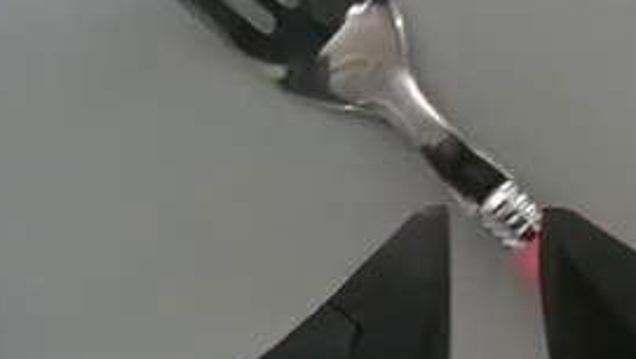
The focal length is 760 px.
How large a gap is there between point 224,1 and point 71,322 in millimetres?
69

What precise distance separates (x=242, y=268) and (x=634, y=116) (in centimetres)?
7.6

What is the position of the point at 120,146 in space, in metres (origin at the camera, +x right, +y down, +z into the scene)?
(-0.035, -0.006, 0.144)

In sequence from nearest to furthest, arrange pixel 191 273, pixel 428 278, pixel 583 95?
pixel 428 278 < pixel 583 95 < pixel 191 273

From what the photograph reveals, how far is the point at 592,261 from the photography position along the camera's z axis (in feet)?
0.27

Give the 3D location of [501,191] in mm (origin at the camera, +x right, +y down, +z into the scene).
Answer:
(32, 2, 130)

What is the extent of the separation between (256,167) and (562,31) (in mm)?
59

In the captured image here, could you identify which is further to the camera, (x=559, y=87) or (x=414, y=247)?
(x=559, y=87)

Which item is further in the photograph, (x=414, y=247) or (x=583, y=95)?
(x=583, y=95)

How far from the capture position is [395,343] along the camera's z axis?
0.07 metres

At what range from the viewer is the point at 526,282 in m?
0.14

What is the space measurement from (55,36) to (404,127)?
0.211 ft

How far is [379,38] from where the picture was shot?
0.426ft

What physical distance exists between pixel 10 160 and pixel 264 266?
0.165 ft

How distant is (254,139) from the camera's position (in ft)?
0.46

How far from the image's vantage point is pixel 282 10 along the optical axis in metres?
0.13

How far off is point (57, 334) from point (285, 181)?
54mm

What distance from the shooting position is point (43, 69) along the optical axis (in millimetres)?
143

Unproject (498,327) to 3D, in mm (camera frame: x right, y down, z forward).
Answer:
(34, 27, 140)

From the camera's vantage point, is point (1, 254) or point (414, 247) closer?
point (414, 247)

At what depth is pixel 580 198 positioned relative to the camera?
0.13m

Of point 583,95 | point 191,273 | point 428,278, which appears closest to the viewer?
point 428,278

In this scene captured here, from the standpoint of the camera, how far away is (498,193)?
5.14 inches
